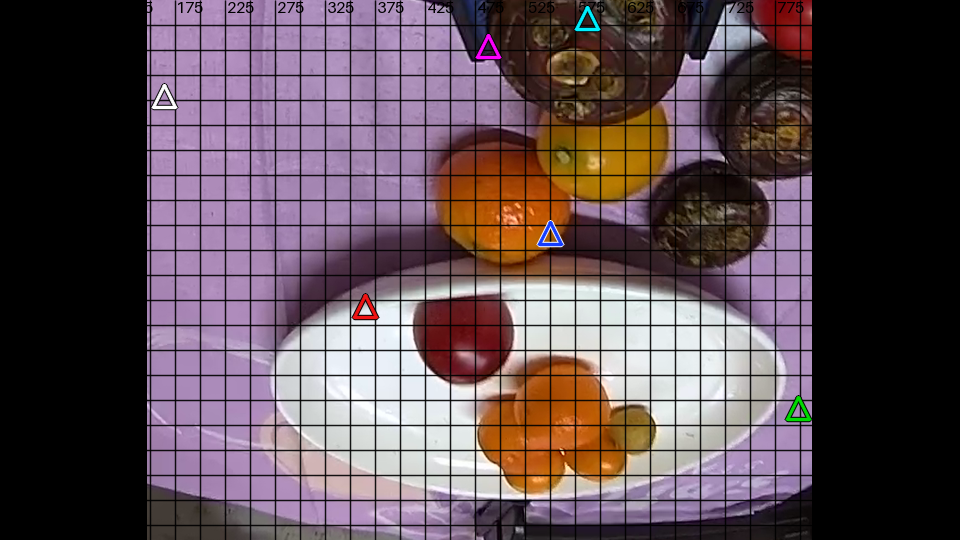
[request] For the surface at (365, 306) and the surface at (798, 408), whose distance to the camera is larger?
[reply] surface at (798, 408)
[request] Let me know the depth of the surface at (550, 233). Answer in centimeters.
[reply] 17.6
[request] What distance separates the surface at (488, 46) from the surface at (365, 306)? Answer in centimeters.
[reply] 10.8
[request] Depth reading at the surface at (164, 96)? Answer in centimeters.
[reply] 16.8
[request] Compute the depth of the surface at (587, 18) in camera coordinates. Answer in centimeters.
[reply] 9.7
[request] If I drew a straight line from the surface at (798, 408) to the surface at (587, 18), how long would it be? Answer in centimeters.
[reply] 33.9
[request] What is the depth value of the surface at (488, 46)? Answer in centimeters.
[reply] 11.2
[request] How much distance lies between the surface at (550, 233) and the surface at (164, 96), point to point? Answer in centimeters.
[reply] 14.2
